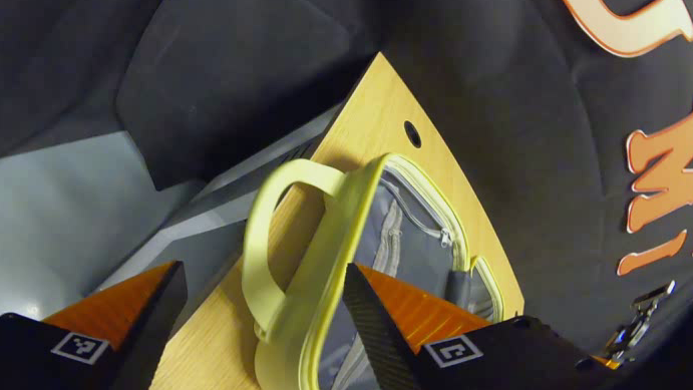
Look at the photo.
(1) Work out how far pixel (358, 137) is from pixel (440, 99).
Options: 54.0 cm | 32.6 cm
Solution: 32.6 cm
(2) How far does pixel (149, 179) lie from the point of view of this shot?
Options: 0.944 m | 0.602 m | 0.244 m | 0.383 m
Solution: 0.944 m
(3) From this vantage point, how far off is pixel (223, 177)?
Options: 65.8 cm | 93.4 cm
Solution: 93.4 cm
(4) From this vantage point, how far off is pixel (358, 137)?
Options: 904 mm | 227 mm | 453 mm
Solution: 453 mm
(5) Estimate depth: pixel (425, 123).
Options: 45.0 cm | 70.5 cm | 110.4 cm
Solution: 70.5 cm
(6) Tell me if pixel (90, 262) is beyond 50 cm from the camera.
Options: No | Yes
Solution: Yes
